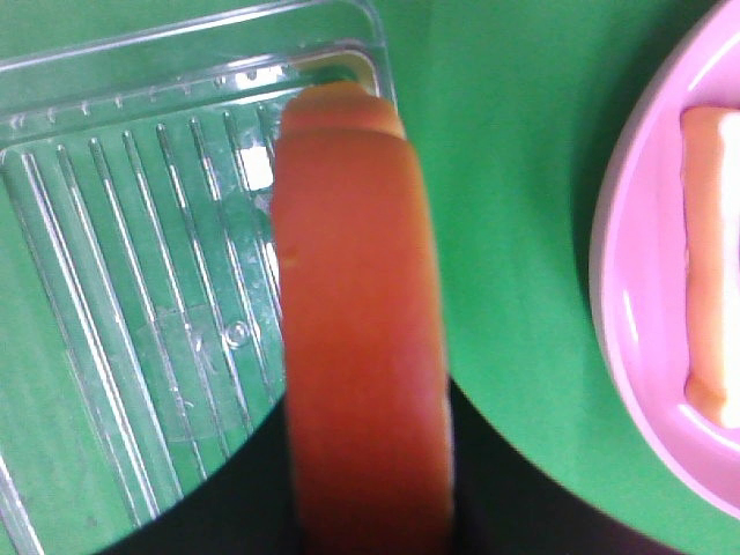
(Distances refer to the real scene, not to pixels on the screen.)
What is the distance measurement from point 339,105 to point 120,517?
0.208m

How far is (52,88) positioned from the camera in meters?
0.180

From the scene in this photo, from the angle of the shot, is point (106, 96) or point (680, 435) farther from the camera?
point (680, 435)

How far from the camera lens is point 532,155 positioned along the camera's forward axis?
0.195 meters

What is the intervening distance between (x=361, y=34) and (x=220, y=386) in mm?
133

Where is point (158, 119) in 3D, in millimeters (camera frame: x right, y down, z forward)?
(-67, -43, 185)

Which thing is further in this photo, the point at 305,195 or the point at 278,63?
the point at 278,63

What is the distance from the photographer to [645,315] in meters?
0.203

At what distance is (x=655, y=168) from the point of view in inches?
7.43

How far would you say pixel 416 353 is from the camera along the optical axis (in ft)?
0.213

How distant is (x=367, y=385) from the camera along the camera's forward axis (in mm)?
64

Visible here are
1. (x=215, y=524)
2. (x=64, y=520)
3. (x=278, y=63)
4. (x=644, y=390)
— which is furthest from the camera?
(x=64, y=520)

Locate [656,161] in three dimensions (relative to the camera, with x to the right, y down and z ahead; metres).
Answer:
(0.094, -0.030, 0.188)

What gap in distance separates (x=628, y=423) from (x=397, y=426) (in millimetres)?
193

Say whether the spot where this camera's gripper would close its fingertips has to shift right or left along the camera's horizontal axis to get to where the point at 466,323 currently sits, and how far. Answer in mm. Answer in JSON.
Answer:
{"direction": "right", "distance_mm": 36}

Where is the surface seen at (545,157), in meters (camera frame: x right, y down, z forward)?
(0.060, -0.032, 0.195)

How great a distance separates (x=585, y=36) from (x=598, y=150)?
0.123ft

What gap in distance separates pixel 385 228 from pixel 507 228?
14.2 cm

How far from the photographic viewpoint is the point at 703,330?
196 mm

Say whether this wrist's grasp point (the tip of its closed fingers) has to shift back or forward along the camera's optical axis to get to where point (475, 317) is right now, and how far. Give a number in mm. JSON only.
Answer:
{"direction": "forward", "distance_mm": 88}

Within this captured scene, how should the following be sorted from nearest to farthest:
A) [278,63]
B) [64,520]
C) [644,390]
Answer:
[278,63], [644,390], [64,520]

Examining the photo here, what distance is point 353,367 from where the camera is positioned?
0.210ft

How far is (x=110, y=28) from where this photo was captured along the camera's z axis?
177 mm

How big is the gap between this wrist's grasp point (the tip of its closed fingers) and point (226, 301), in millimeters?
96

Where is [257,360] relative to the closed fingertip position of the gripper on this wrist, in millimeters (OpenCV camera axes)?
(-40, 8, 88)

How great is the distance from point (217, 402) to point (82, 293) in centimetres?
6.1

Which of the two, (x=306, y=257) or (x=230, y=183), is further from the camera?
(x=230, y=183)
